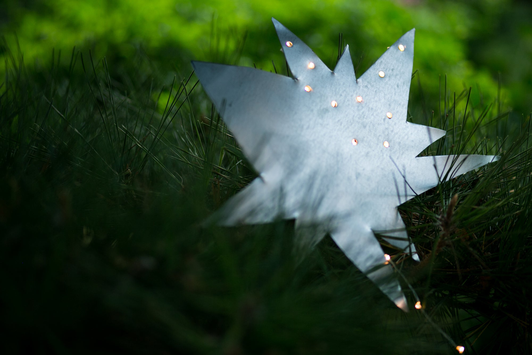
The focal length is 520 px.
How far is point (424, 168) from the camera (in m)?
0.511
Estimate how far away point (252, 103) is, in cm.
45.3
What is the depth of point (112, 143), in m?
0.525
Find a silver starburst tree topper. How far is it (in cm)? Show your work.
Position in the image: (332, 151)
Edges: (194, 61), (417, 257)
Apparent size = sqrt((417 - 194)^2 + (257 - 61)^2) = 297 px
Physical size ≈ 27.0 cm
Distance from the camera = focal length * physical size / apparent size = 520 * 27.0 / 297 = 47.3 cm
